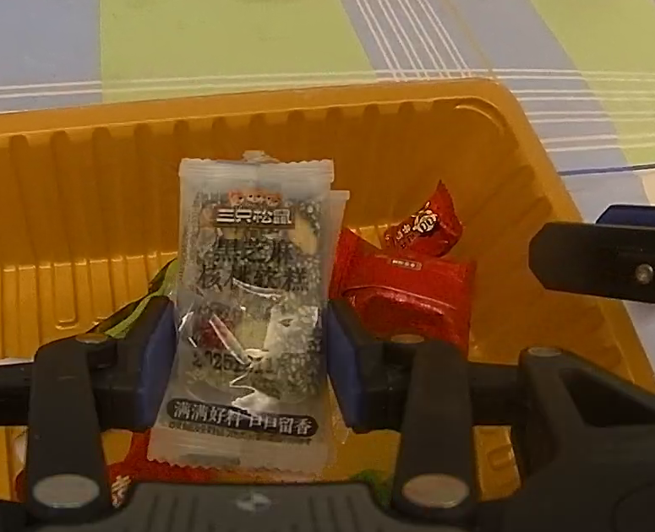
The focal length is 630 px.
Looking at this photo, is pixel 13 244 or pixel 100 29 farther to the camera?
pixel 100 29

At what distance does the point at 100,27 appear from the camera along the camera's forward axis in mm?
320

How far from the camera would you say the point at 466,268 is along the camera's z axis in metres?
0.254

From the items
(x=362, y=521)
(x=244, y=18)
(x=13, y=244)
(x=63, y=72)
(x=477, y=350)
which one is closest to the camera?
(x=362, y=521)

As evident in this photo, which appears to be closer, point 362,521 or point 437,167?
point 362,521

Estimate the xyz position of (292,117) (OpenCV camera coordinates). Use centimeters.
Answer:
(-1.3, -5.6, 23.5)

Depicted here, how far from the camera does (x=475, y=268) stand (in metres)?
0.260

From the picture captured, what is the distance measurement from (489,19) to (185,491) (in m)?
0.399

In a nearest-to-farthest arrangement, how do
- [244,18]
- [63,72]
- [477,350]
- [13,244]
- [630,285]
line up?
[630,285] < [13,244] < [477,350] < [63,72] < [244,18]

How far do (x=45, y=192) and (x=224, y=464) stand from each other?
0.447 feet

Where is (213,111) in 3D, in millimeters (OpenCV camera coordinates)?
(-42, -57, 225)

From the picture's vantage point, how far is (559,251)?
16.9 cm

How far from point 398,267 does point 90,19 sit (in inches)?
8.88

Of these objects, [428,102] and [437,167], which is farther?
[437,167]

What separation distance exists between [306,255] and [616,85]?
0.330m

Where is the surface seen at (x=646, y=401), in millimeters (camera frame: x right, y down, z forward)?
(46, 21, 81)

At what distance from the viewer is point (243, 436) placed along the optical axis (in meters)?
0.147

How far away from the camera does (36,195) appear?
0.733 ft

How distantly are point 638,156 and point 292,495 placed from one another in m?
0.363

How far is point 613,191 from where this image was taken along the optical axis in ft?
1.110

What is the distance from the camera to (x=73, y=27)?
1.038 feet

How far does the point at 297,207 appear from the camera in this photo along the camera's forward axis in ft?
0.523

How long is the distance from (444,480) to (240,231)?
0.099 m
